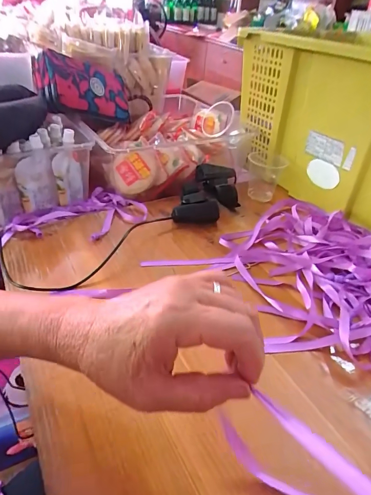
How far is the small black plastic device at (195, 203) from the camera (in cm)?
52.6
